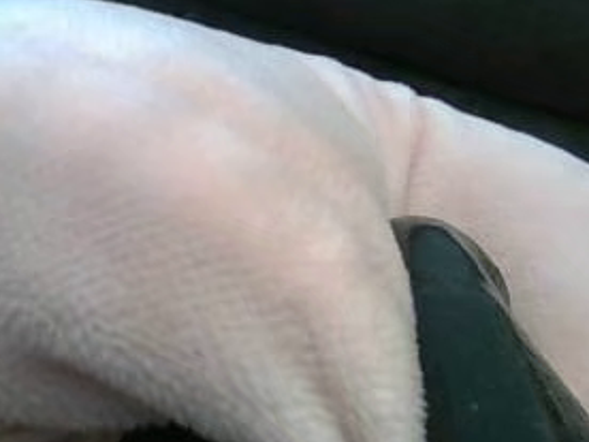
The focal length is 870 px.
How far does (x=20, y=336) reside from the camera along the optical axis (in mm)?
56

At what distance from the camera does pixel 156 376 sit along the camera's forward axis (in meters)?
0.055

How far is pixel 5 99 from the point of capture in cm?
6.1

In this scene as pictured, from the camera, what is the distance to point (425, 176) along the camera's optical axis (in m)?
0.112

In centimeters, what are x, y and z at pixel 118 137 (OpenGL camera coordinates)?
(-1.2, 0.6, -6.0)

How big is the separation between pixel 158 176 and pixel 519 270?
5.7cm

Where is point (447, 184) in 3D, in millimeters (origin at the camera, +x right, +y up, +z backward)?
(19, 4, -111)

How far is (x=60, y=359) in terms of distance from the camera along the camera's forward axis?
0.056 meters

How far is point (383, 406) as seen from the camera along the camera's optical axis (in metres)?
0.056

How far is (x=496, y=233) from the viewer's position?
0.107 metres

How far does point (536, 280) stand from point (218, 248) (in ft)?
0.183

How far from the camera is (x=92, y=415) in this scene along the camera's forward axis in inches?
2.30

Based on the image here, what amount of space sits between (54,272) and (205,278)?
0.033ft

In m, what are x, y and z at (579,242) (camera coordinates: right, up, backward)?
(0.034, -0.003, -0.107)

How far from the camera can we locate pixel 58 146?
59 millimetres
